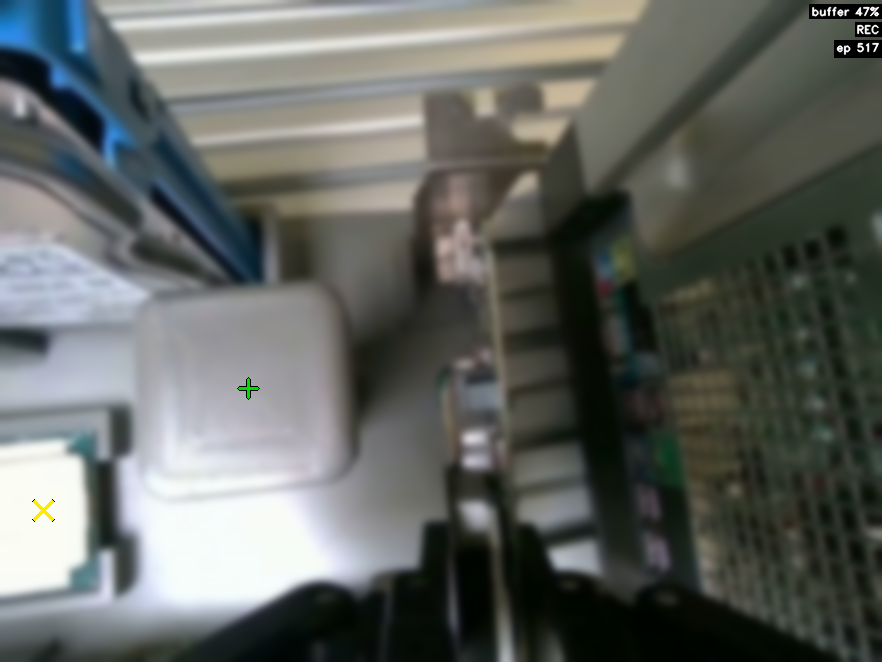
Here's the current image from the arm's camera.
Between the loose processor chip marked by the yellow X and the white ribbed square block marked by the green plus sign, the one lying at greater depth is the loose processor chip.
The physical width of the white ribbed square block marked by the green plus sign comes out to 0.03m.
